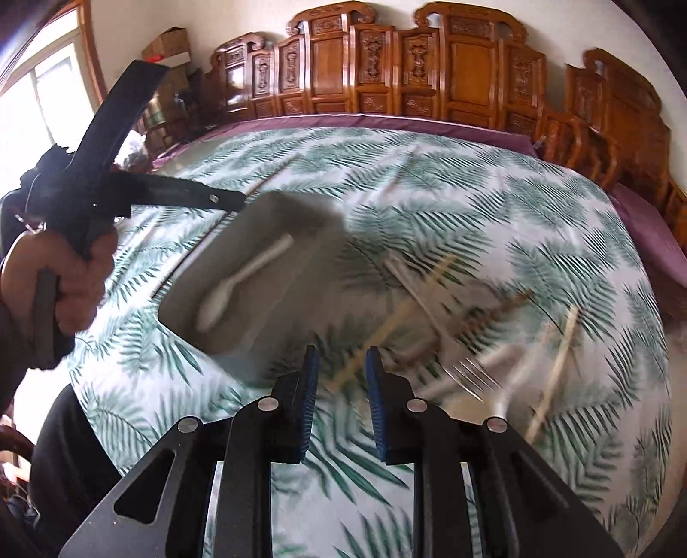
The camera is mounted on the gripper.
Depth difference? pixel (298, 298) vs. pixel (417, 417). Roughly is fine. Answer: 154 mm.
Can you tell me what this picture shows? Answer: A hand-held gripper tilts a grey tray with a pale spoon in it over a cloth-covered table scattered with a fork and other utensils.
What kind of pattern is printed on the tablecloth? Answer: Green palm-like leaves on white
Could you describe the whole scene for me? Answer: A table with a patterned cloth fills most of the view, with a fork and several stick-like utensils lying on it, while a hand on the left works a black gripper that holds up a grey tray. Ornate carved wooden furniture with purple-toned fabric in front of it lines the back of the room. A bright window and some stacked cardboard boxes are visible at the upper left.
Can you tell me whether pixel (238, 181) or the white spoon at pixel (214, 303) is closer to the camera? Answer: The white spoon at pixel (214, 303).
